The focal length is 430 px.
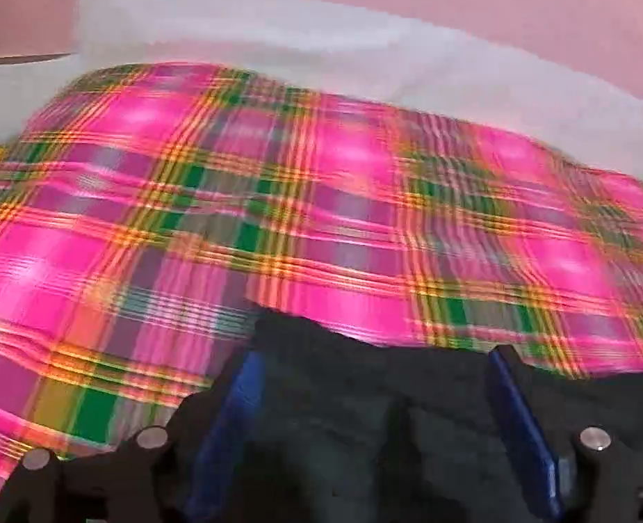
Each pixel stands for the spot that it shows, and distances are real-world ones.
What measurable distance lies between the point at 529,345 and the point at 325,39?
52.9 cm

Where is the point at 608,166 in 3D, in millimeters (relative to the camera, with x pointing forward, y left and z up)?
(695, -567, 186)

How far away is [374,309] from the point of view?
0.355 m

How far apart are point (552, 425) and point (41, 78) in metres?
0.904

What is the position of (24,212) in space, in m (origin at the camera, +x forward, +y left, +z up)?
(0.331, 0.283, 0.041)

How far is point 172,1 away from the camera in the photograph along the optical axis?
568 millimetres

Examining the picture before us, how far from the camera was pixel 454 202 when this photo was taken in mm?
494

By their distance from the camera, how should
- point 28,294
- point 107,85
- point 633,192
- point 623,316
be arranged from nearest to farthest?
point 28,294, point 623,316, point 107,85, point 633,192

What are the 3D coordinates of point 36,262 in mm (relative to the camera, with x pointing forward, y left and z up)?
(293, 234, -4)

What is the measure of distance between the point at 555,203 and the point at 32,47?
0.966m

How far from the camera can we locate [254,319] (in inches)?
12.53

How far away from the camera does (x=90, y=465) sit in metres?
0.070

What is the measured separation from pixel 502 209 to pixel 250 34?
1.529 ft

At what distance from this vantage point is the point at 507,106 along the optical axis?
0.649 meters

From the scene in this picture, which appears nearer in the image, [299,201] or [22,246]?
[22,246]

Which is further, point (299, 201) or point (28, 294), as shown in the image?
point (299, 201)

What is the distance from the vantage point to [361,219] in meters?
0.435

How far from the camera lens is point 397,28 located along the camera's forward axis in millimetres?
584

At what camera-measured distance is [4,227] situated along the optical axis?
1.025 feet

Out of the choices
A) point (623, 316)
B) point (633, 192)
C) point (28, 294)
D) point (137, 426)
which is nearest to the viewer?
point (137, 426)

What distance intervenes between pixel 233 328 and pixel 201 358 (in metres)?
0.036

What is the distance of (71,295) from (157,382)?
99 millimetres

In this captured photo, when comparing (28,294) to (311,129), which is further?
(311,129)
